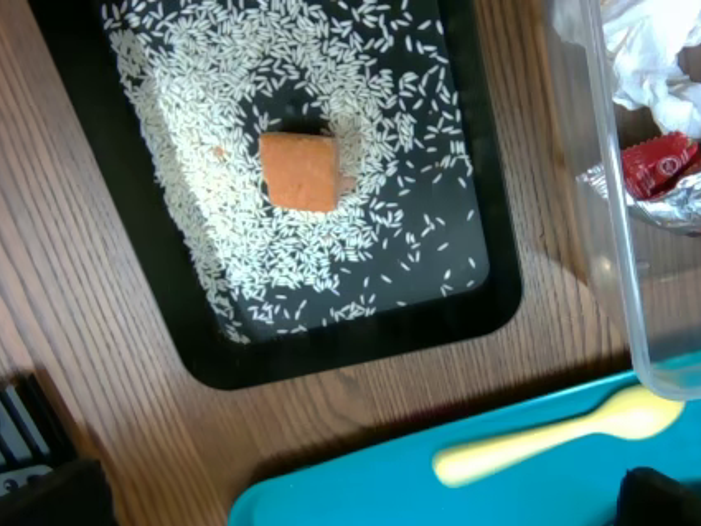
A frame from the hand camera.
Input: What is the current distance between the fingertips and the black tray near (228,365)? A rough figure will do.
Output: Approximately 23 centimeters
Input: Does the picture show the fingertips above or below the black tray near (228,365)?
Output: Below
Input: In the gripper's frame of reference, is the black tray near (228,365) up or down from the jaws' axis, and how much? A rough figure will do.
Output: Down 10 centimeters
